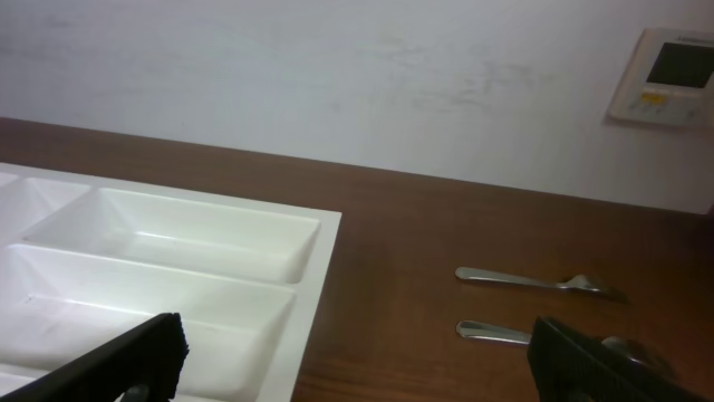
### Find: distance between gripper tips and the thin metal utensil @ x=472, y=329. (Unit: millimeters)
~271 mm

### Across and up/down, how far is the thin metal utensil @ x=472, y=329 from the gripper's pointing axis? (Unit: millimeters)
right by 107 mm; down by 173 mm

